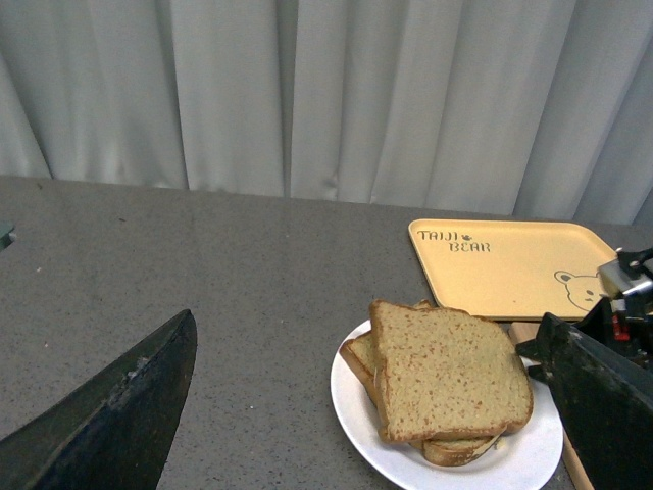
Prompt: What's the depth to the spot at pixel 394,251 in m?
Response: 0.617

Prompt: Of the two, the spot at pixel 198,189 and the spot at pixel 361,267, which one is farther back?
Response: spot at pixel 198,189

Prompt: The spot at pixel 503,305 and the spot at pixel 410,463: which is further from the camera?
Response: spot at pixel 503,305

